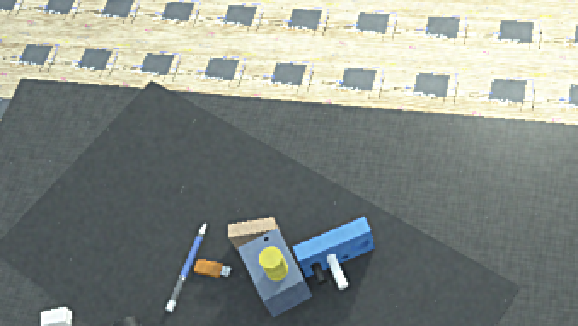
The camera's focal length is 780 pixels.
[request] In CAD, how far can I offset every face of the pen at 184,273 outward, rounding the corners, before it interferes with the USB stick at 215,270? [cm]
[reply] 0.7 centimeters
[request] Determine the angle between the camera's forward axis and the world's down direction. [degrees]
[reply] 34°
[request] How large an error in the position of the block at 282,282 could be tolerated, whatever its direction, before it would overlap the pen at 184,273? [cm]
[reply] 7.5 centimeters
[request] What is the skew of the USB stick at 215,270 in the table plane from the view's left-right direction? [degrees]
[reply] 17°
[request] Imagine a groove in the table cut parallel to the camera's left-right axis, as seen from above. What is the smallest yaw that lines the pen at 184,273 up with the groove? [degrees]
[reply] 71°
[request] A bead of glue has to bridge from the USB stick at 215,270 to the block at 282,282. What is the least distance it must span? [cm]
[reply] 2.2 centimeters
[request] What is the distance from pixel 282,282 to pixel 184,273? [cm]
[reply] 15.7 centimeters
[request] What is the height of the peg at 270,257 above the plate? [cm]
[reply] 3.7 centimeters
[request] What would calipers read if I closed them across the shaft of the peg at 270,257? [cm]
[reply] 2.8 centimeters
